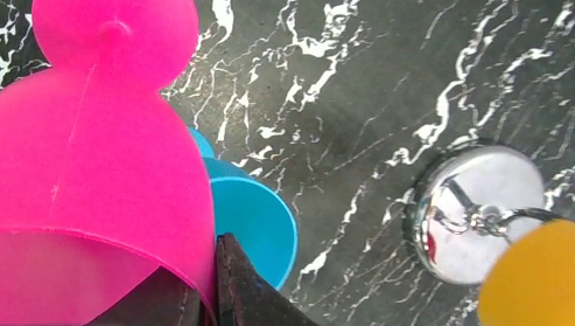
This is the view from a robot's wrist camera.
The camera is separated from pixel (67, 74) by 13.4 cm.
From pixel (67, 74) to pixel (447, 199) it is 41.3 cm.
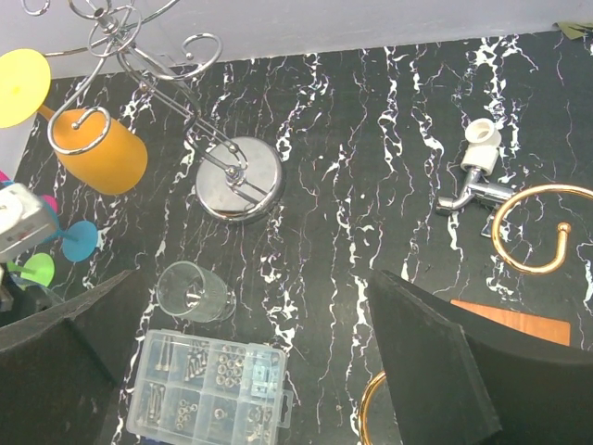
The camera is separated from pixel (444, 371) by 9.2 cm.
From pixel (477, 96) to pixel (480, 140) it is 10.8 cm.
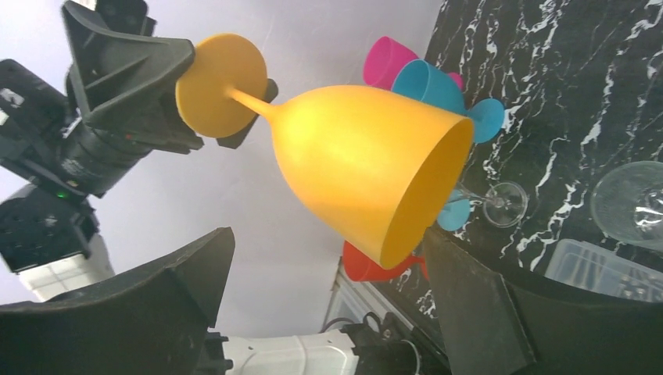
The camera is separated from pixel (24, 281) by 30.1 cm.
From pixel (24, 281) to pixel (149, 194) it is 36.0 cm.
